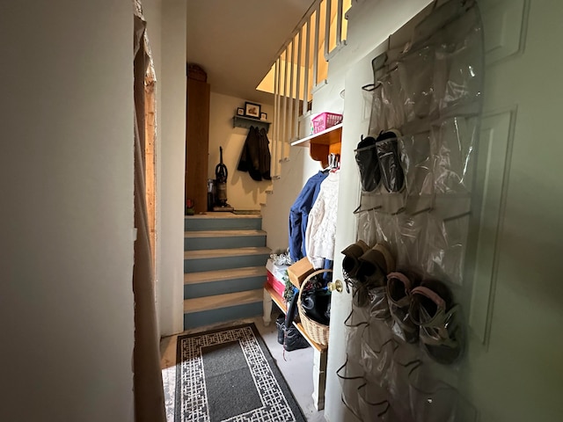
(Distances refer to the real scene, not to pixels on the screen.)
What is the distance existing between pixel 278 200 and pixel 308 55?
1.42 m

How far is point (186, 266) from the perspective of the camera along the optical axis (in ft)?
7.57

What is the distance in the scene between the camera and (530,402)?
44cm

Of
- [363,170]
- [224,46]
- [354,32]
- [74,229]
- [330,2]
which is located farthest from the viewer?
[224,46]

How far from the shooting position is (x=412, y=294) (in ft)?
2.10

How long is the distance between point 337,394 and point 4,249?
1328 millimetres

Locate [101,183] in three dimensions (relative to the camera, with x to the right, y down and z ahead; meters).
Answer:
(-0.39, -0.06, 0.49)

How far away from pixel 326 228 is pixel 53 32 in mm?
1323

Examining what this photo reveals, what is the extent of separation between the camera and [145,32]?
1.03 meters

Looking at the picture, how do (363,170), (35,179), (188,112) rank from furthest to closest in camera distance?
1. (188,112)
2. (363,170)
3. (35,179)

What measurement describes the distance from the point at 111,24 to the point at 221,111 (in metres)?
3.45

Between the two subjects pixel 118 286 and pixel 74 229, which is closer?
pixel 74 229

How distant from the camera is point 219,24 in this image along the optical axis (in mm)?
2203

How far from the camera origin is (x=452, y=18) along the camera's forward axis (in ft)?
1.92

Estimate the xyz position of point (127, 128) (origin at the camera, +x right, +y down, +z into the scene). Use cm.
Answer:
(-43, -23, 63)

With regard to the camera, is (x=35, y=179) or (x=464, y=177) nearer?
(x=35, y=179)

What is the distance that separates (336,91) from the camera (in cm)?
155

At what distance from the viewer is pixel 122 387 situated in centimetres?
63

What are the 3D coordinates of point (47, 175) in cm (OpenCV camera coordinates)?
(-34, -5, 33)

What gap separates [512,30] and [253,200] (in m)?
3.76

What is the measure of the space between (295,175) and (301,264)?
38.0 inches

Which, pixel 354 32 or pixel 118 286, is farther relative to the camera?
pixel 354 32

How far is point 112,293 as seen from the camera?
0.55 meters
